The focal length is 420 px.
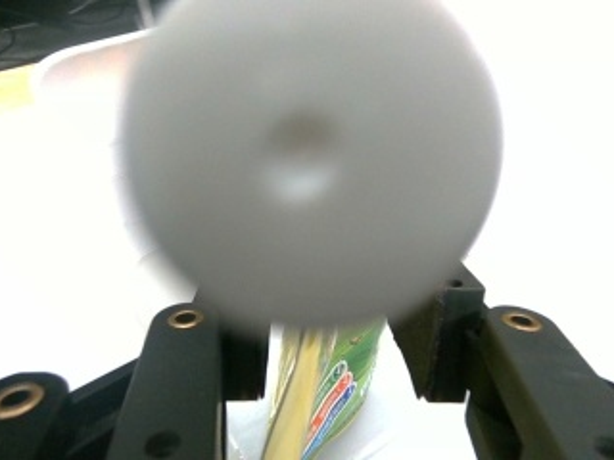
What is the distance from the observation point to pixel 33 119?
0.985 feet

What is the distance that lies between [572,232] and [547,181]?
4.6 cm

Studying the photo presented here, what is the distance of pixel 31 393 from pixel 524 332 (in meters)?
0.080

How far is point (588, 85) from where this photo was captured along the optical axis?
0.380 m

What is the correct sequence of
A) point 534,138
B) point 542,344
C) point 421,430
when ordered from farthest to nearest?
point 534,138 > point 421,430 > point 542,344

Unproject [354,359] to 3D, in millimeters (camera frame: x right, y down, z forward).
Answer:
(17, 49, 157)

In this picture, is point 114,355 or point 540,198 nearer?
point 114,355

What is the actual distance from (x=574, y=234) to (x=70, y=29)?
1766 millimetres

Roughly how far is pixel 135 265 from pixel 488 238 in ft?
0.715

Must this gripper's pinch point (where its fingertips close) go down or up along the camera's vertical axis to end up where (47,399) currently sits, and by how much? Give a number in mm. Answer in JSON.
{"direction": "down", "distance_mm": 17}

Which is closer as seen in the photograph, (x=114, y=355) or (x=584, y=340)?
(x=114, y=355)

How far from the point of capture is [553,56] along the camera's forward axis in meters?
0.405

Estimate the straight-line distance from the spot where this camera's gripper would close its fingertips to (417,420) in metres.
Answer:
0.128

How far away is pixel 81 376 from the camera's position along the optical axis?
0.656 feet

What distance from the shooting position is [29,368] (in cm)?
19.9

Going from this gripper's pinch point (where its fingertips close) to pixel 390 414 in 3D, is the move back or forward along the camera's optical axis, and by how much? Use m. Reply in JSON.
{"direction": "forward", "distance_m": 0.085}

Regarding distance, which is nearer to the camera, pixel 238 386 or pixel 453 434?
pixel 238 386

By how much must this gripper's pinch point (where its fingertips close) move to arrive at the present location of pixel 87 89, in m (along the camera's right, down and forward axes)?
(-0.120, -0.082, 0.099)

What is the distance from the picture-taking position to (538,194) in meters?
0.296

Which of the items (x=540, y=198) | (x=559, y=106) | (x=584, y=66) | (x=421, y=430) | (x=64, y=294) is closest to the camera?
(x=421, y=430)

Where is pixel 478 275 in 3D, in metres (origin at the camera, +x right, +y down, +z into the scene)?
(0.102, 0.027, 0.253)

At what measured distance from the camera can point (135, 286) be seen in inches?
9.08

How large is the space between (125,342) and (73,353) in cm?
2.6

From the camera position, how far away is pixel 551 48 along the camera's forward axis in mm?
412

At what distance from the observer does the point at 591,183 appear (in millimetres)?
307

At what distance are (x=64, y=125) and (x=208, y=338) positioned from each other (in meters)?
0.178

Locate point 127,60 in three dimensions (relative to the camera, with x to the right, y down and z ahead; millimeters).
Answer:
(-96, -91, 218)
